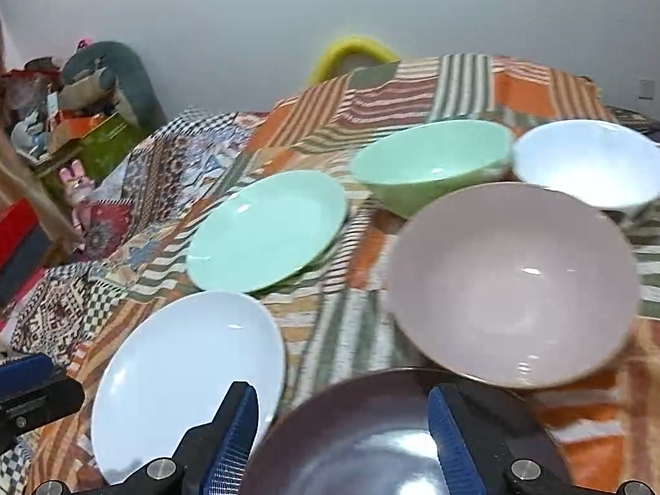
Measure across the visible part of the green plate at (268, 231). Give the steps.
Actual size ~ 18.3 cm
Edges: (190, 278), (343, 187)
Apparent size = sqrt((343 - 190)**2 + (278 - 187)**2) = 178 px
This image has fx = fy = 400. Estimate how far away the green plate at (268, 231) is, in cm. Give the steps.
Distance from the camera = focal length * actual size / apparent size = 400 * 18.3 / 178 = 41.1 cm
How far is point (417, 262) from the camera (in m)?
0.25
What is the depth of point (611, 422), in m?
0.18
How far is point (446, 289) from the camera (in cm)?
26.3
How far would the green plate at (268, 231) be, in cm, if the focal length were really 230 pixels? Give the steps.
Distance from the camera = focal length * actual size / apparent size = 230 * 18.3 / 178 = 23.6 cm
